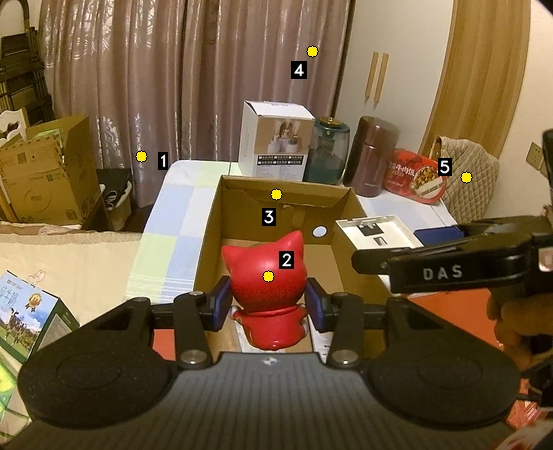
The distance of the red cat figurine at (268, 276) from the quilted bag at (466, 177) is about thirty-seven inches.
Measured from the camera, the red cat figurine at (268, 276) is five inches away.
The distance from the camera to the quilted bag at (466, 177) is twenty-nine inches.
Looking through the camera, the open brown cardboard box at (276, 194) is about sixteen inches away.
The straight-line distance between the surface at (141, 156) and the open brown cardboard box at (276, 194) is fifty-four inches.
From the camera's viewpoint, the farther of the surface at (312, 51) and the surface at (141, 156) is the surface at (141, 156).
